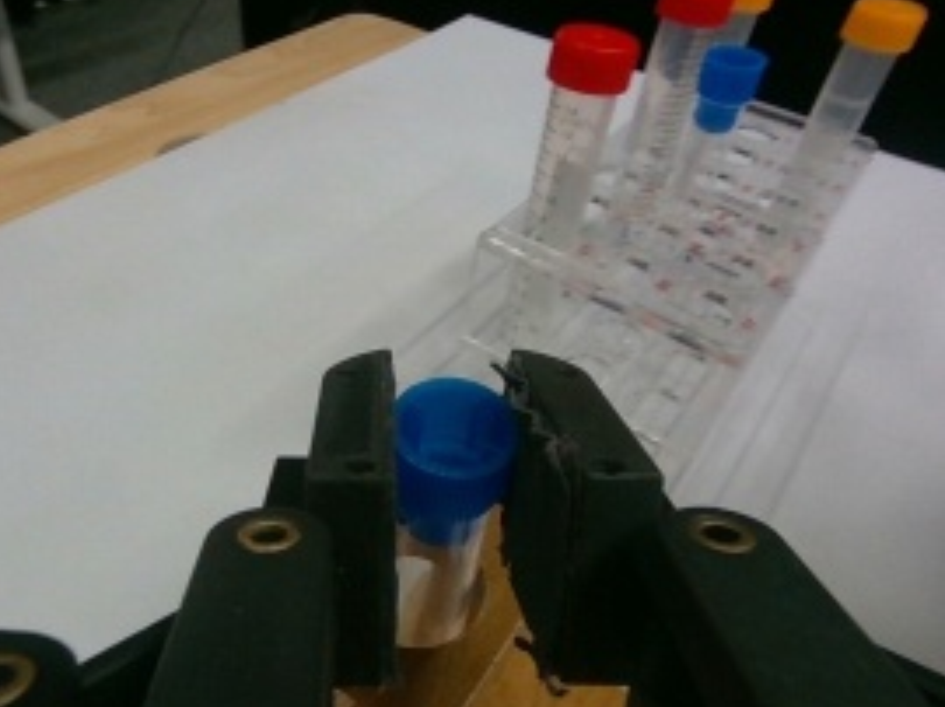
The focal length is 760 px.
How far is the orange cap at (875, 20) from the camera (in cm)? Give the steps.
True size ≈ 2.2 cm
Endpoints: (849, 14), (920, 32)
Size in the image = √((920 - 849)² + (32 - 14)²) = 73 px
Depth = focal length × true size / size in the image = 760 × 2.2 / 73 = 22.9 cm
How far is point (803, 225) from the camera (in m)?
0.239
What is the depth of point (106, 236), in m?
0.327
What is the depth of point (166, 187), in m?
0.357
